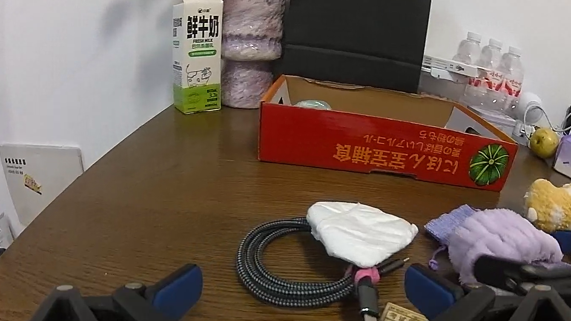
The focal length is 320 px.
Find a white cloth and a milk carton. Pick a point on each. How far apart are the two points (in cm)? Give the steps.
White cloth: at (356, 233), depth ≈ 21.1 cm
Milk carton: at (198, 10), depth ≈ 45.4 cm
Difference across the image ≈ 39.1 cm
Depth difference = 45.4 - 21.1 = 24.3 cm
Distance = √(difference across the image² + depth difference²) = √(39.1² + 24.3²) = 46.0 cm
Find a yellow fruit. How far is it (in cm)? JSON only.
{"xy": [543, 143], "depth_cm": 54.4}
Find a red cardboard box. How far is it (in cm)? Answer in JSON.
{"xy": [373, 130], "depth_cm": 34.6}
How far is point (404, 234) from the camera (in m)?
0.230
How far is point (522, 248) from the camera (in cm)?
17.5
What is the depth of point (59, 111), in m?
0.682
